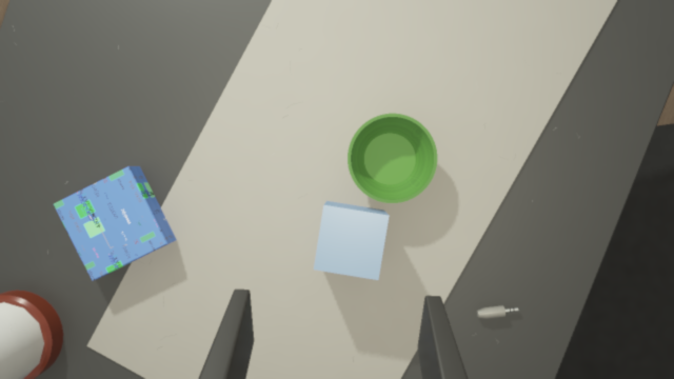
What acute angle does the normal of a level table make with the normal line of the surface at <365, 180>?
62°
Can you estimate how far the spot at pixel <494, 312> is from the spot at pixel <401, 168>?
16.3 centimetres
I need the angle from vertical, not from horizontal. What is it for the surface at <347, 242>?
90°
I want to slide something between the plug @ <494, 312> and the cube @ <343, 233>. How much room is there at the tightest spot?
10.7 centimetres
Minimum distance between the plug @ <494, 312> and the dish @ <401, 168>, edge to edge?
13.2 centimetres
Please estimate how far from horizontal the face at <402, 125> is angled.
63°
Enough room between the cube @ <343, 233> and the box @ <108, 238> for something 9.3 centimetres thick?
Yes
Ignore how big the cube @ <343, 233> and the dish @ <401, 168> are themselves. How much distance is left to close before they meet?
0.9 centimetres
